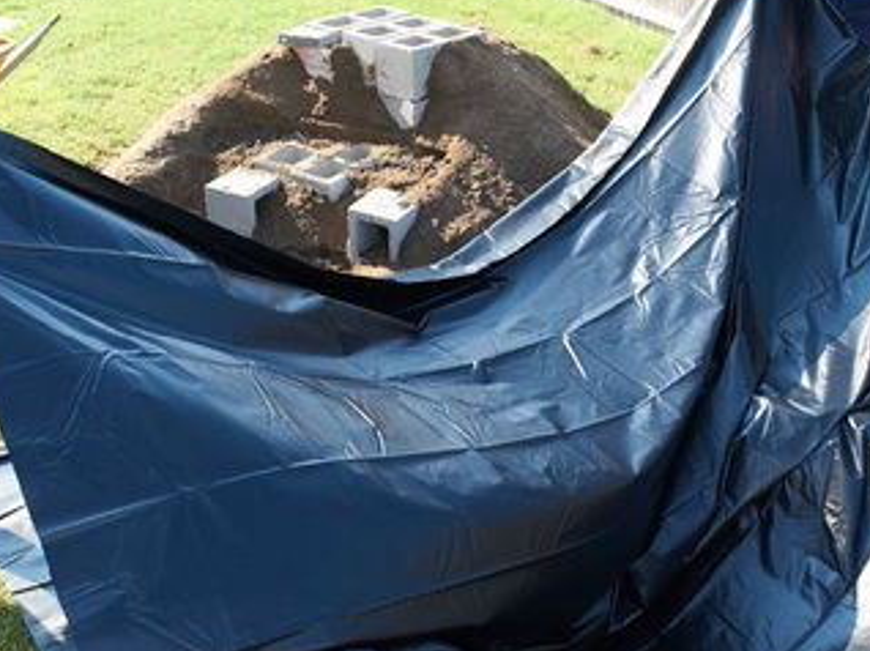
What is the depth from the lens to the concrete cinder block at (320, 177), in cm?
674.6
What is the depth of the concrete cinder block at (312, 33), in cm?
709.8
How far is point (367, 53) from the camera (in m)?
7.000
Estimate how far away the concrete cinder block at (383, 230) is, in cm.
652.0
